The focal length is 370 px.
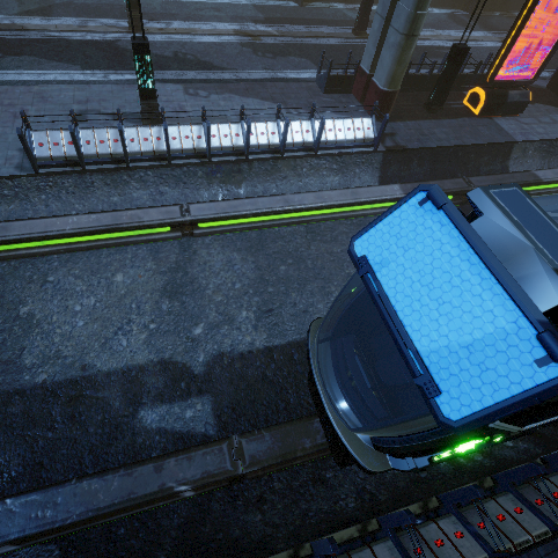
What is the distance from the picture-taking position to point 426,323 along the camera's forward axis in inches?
159

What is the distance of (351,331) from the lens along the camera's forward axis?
6.30 metres

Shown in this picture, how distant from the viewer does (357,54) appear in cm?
1809

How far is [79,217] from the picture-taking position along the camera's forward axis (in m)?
9.95

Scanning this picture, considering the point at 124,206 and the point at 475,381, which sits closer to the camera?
the point at 475,381

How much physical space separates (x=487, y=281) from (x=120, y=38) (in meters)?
18.3

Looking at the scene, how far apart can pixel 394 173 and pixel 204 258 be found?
7820mm

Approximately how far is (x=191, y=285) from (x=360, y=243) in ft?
20.3

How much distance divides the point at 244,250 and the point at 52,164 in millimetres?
5874

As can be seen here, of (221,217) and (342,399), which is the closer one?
(342,399)

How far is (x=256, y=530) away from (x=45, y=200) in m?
9.98

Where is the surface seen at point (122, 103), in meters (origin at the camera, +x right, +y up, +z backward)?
(-5.49, 6.14, -12.88)

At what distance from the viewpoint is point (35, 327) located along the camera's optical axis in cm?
869

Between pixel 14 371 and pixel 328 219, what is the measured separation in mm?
9321

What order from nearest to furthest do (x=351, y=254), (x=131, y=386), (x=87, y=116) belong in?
1. (x=351, y=254)
2. (x=131, y=386)
3. (x=87, y=116)

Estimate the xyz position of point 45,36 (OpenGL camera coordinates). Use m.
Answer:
(-9.63, 10.02, -15.14)

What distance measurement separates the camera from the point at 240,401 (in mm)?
8283

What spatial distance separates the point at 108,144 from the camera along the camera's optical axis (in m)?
10.7

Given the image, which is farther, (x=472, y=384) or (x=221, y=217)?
(x=221, y=217)

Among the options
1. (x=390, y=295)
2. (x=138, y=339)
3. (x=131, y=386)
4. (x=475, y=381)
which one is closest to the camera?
(x=475, y=381)

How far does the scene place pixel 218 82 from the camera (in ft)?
48.1

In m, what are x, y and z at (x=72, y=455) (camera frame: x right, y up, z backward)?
(-4.03, -3.44, -7.21)

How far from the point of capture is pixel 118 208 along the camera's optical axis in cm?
1101
